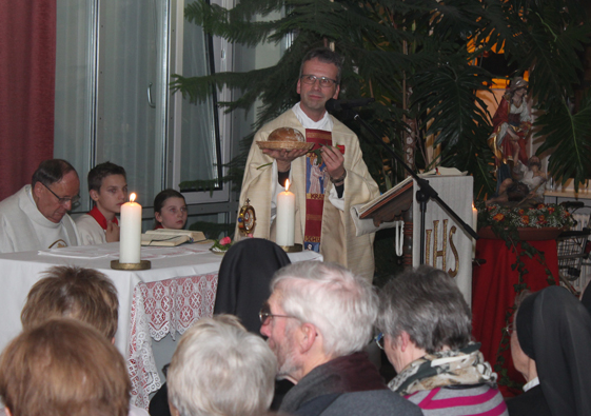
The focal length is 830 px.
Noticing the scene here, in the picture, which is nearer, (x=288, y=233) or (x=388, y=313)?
(x=388, y=313)

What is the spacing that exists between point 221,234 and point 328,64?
2.53m

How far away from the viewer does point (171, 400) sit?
1630 mm

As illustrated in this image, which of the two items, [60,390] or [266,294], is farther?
[266,294]

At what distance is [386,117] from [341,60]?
1.11 m

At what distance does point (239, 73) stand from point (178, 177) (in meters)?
1.30

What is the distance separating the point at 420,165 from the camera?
6661 mm

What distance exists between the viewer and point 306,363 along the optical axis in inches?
77.6

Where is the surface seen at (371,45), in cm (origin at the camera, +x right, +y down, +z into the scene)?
(55, -117, 597)

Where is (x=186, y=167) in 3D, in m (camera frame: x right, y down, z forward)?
(-0.84, -0.31, 6.48)

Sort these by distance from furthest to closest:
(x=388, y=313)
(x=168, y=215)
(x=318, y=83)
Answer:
(x=168, y=215), (x=318, y=83), (x=388, y=313)

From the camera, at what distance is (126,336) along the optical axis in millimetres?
2856

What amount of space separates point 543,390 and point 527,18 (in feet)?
15.6

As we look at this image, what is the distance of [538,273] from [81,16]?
3.45 m

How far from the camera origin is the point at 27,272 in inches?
119

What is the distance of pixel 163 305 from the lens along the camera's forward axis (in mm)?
2989

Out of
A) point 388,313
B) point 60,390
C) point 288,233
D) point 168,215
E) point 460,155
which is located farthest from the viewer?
point 460,155

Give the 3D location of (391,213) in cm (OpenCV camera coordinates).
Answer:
(45, 2, 391)

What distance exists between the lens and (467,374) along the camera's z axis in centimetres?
202

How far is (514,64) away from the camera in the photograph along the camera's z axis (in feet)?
30.5

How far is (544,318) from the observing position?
7.25 ft

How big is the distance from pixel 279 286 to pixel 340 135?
2.34m

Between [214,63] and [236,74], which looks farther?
[214,63]
